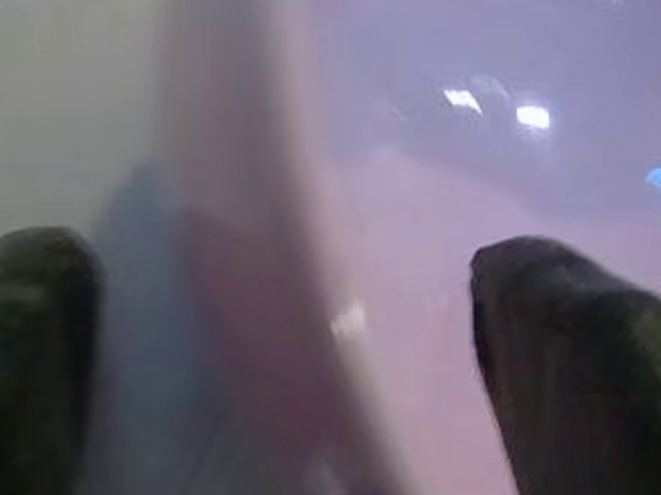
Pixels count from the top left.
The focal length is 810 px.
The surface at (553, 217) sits 16.8 cm from the camera.
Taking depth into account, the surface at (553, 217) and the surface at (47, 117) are 10.3 cm apart.
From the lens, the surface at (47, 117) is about 10.9 cm away.
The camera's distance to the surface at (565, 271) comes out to 8.2 cm.
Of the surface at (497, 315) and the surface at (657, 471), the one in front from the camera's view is the surface at (657, 471).
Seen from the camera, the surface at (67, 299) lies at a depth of 7.7 cm.
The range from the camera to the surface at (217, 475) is 9.9 cm.
